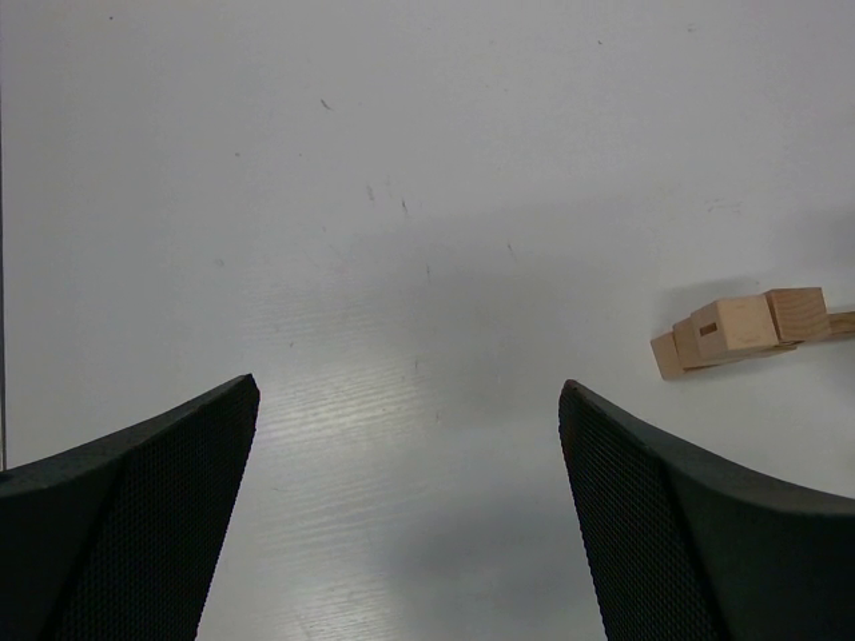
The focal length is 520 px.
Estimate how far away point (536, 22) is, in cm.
44.4
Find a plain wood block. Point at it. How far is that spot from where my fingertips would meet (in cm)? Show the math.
Where the fingertips would meet: at (404, 386), depth: about 14.9 cm
Plain wood block: at (663, 346), depth: about 36.0 cm
Forward = object depth - fingertip depth = 36.0 - 14.9 = 21.1 cm
Right of the fingertips: about 17.0 cm
Down from the fingertips: about -0.2 cm
Distance = sqrt(forward^2 + right^2 + down^2) = sqrt(21.1^2 + 17.0^2 + (-0.2)^2) = 27.1 cm
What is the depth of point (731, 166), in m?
0.414
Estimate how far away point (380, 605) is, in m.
0.331
